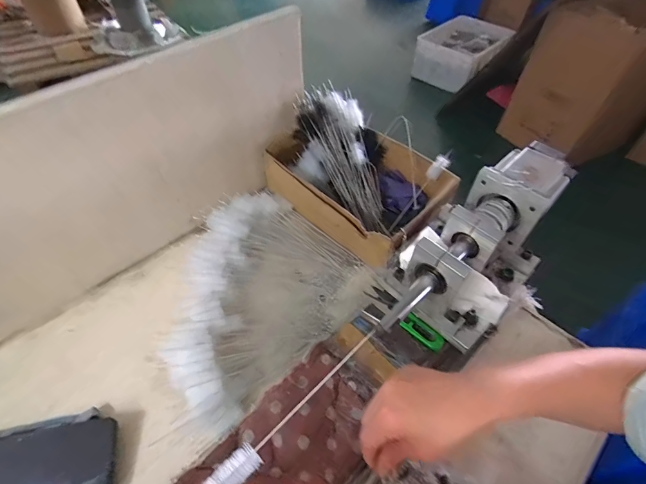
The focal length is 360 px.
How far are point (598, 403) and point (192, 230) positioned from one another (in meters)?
0.563

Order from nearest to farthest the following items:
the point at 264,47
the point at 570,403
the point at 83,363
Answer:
the point at 570,403
the point at 83,363
the point at 264,47

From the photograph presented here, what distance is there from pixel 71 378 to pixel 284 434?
0.979 ft

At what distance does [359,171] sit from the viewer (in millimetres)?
606

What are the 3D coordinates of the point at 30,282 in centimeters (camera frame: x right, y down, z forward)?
(-39.1, 5.5, 48.2)

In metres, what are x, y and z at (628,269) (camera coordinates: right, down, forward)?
(1.228, 0.110, 1.450)

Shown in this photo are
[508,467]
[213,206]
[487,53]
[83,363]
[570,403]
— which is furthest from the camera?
[487,53]

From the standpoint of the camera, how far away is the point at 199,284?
0.505m

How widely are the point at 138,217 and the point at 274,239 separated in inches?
8.13

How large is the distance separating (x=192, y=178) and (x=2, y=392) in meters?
0.362

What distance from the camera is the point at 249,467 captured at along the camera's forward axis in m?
0.275

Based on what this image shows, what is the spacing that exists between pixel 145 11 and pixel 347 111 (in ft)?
7.848

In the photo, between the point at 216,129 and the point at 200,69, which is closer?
the point at 200,69

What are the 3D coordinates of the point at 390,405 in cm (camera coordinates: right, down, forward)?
(5.8, 14.1, 30.9)

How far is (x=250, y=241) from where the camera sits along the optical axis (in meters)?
0.564

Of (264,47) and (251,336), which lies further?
(264,47)

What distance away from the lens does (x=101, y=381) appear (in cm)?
46.1

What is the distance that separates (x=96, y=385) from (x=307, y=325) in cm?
27.8

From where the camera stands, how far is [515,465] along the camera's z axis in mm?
407

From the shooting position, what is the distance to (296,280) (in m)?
0.546

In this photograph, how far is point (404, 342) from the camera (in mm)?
452

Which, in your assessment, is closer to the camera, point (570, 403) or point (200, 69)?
point (570, 403)

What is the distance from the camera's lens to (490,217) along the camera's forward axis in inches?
16.91
